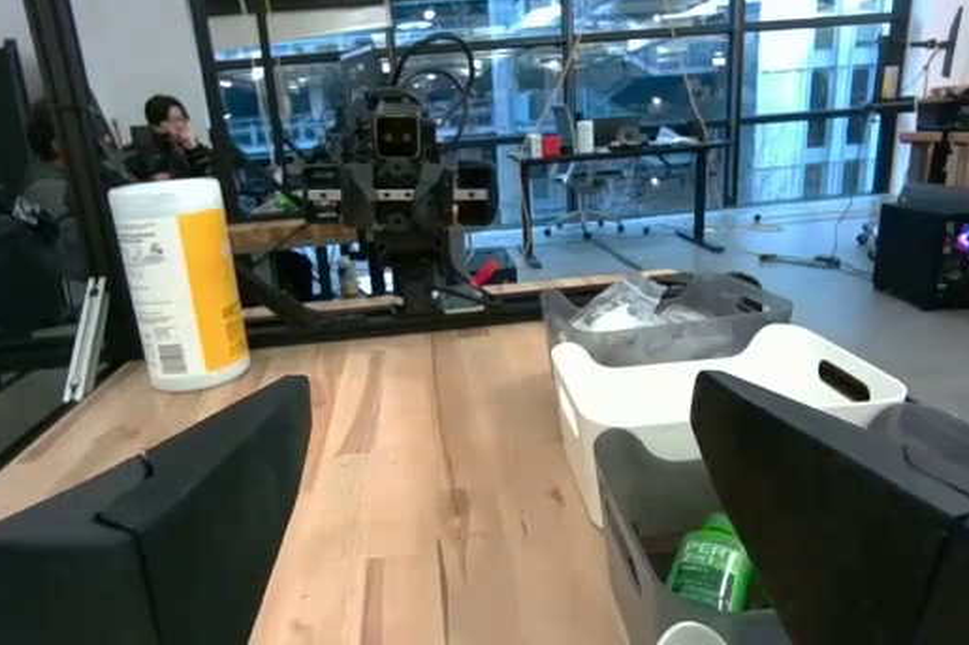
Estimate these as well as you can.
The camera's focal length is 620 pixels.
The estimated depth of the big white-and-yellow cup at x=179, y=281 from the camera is 24 inches.
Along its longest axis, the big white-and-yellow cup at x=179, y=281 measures 8 inches.
